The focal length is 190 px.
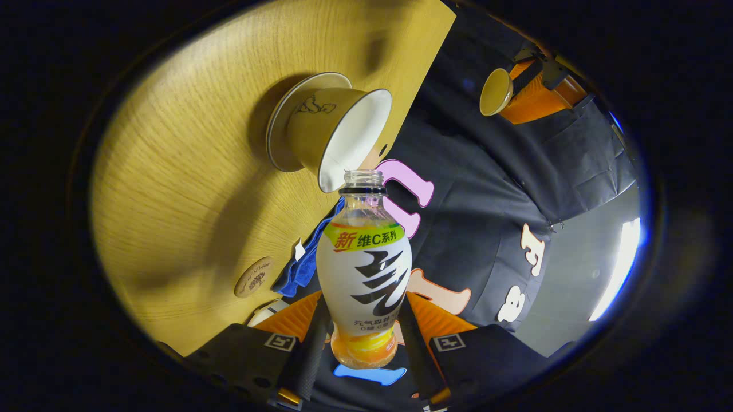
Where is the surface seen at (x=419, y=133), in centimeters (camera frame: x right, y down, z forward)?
(26.6, -44.7, 82.7)

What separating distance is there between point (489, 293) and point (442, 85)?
1.070 metres

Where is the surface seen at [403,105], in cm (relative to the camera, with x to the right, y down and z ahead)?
(10.9, -36.1, 45.8)

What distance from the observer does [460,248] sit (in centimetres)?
67.9

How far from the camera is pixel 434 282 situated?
597mm

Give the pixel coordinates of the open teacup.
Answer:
[343, 129]

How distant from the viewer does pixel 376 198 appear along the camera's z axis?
0.102 m

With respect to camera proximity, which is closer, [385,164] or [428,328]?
[428,328]

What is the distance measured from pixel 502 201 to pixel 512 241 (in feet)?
0.802

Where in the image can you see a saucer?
[277,134]

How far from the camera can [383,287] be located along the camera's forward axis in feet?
0.284

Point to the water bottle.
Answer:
(364, 269)

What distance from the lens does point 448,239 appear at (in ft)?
2.280

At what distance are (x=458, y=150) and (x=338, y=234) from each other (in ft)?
3.084

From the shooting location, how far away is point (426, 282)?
591 millimetres

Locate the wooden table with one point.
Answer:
(188, 189)

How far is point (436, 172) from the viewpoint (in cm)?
79.7

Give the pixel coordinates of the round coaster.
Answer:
(254, 277)

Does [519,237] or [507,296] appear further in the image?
[519,237]

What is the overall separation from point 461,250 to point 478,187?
0.374m

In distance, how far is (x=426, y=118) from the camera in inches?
32.41

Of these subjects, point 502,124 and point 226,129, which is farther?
point 502,124
